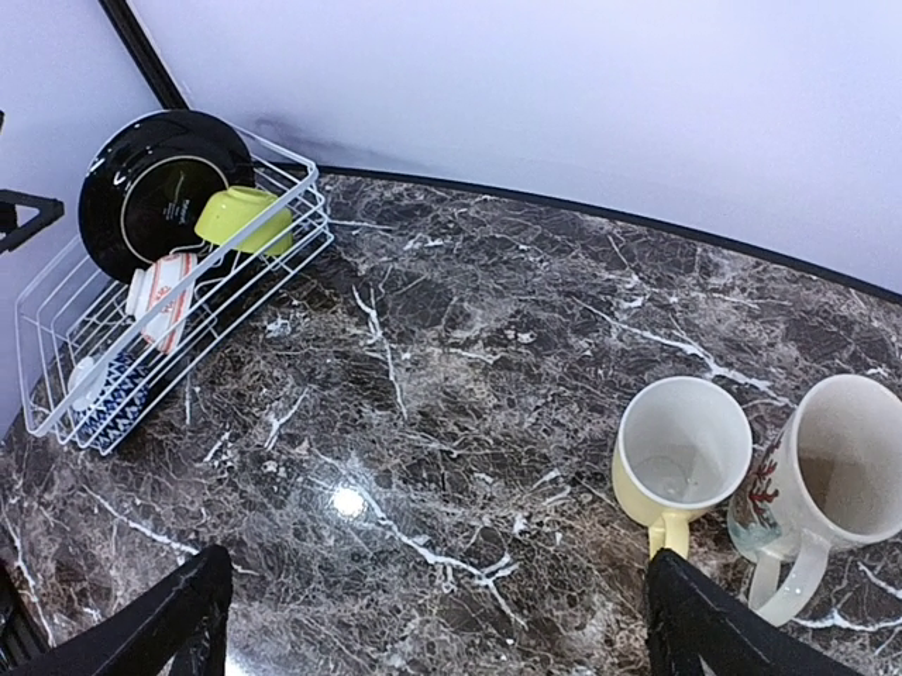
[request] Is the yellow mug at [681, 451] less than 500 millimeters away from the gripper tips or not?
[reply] Yes.
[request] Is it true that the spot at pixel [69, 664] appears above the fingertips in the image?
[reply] No.
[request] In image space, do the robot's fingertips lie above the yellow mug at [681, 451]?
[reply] No.
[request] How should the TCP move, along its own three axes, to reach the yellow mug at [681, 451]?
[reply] Right: 174 millimeters, then down: 120 millimeters, then forward: 185 millimeters.
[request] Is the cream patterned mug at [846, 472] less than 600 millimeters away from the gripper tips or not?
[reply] Yes.
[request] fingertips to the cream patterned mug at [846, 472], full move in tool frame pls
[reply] Right: 269 millimeters, then down: 92 millimeters, then forward: 110 millimeters.
